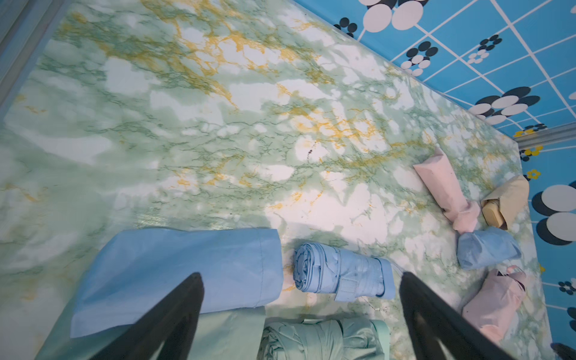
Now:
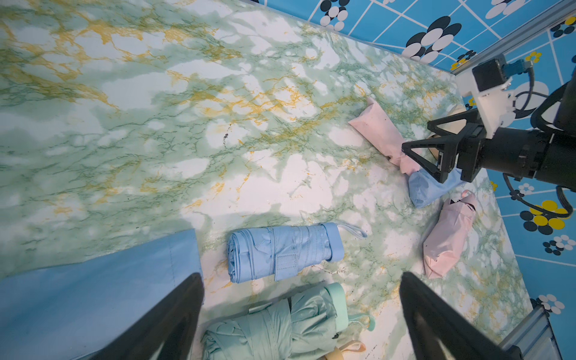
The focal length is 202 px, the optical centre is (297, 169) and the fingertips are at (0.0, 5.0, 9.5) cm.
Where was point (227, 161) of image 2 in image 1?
[307, 175]
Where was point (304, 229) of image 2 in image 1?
[364, 258]
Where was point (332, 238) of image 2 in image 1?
[385, 275]
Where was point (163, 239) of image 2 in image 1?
[250, 230]
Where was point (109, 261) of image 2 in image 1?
[212, 237]
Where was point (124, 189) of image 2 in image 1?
[228, 177]
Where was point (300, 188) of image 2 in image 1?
[361, 217]
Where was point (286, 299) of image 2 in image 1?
[335, 320]
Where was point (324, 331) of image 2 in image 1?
out of view
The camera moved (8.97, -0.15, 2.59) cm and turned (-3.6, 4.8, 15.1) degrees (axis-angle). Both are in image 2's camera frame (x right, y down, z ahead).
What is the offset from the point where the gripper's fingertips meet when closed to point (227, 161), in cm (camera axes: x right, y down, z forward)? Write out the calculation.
In image 1: (307, 175)
Lens distortion: small
Without the rotation = (307, 175) rotated by (3.6, -4.8, -15.1) degrees = (290, 162)
Parallax in x = 290 - 227 = 63 px
Pixels from centre = 290 - 297 = -7 px
Depth = (focal length * move right - pixels from centre * move ahead) / parallax = (202 * 8.97 - (-7) * 2.59) / 63 = (1811.94 - (-18.13)) / 63 = 1830.07 / 63 = 29.0 cm
Right of the camera = (x - centre x) * depth / focal length = (227 - 297) * 29.0 / 202 = -10.0 cm
Down from the camera = (y - centre y) * depth / focal length = (161 - 169) * 29.0 / 202 = -1.1 cm
From the fingertips = (right, down, depth) - fingertips = (-10.0, -1.1, 29.0) - (0.0, 5.0, 9.5) = (-10.0, -6.1, 19.5) cm
Between the fingers? no
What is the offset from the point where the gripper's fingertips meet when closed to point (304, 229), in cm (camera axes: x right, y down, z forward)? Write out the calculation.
In image 1: (364, 258)
Lens distortion: small
Without the rotation = (364, 258) rotated by (3.6, -4.8, -15.1) degrees = (363, 224)
Parallax in x = 363 - 304 = 59 px
Pixels from centre = 363 - 297 = 66 px
Depth = (focal length * move right - pixels from centre * move ahead) / parallax = (202 * 8.97 - 66 * 2.59) / 59 = (1811.94 - 170.94) / 59 = 1641 / 59 = 27.8 cm
Right of the camera: about 1.0 cm
Down from the camera: about 7.7 cm
From the fingertips = (right, down, depth) - fingertips = (1.0, 7.7, 27.8) - (0.0, 5.0, 9.5) = (1.0, 2.7, 18.3) cm
Between the fingers? no
